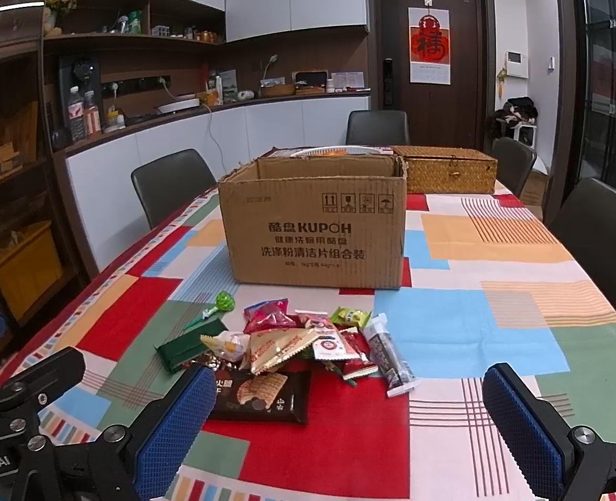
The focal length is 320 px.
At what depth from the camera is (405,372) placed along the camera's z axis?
26.7 centimetres

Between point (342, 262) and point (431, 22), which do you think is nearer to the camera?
point (342, 262)

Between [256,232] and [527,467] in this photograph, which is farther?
[256,232]

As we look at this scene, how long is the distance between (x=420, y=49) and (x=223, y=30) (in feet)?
5.042

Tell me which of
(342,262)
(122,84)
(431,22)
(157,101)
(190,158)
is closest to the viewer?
(342,262)

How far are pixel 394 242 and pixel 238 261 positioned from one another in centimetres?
21.0

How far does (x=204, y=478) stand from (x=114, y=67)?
196.6cm

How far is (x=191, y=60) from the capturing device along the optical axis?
6.814 ft

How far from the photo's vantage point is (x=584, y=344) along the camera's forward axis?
263 millimetres

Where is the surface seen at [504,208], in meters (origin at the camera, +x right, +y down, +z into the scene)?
(0.438, -0.102, 0.632)

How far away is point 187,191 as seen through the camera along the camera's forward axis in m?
1.132

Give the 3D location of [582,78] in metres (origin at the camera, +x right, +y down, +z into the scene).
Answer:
(1.550, -1.066, 1.182)

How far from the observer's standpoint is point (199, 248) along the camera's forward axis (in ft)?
1.913

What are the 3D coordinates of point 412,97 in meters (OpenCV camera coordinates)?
(0.805, -1.252, 2.314)

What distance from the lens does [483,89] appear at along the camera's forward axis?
2053mm

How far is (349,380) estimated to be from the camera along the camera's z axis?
284 millimetres

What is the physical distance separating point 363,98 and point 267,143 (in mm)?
760

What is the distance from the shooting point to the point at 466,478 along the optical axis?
0.178 metres

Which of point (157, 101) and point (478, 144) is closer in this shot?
point (157, 101)

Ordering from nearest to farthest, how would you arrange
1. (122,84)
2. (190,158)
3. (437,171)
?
(437,171) < (190,158) < (122,84)

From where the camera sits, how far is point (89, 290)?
0.488m

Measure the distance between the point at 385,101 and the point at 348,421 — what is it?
8.524 feet

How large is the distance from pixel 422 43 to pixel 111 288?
2.630 metres
